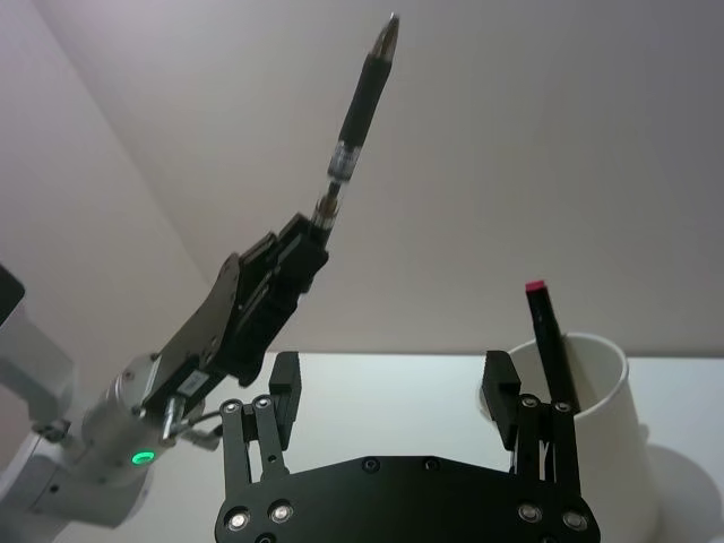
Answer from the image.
**Need depth of pixel (x=438, y=277) from the camera.**
52.9 centimetres.

**Which object has the greater depth, pixel (x=302, y=494) or pixel (x=700, y=169)?**
Pixel (x=700, y=169).

**Which is farther away in this picture, pixel (x=41, y=259) or pixel (x=494, y=481)?**
Pixel (x=41, y=259).

**What is the depth separation between pixel (x=589, y=242) and pixel (x=260, y=115), the farther of the two?**
19.5 centimetres.

**Between pixel (x=438, y=277) and pixel (x=700, y=169), what's the distance?**
27.7 centimetres.

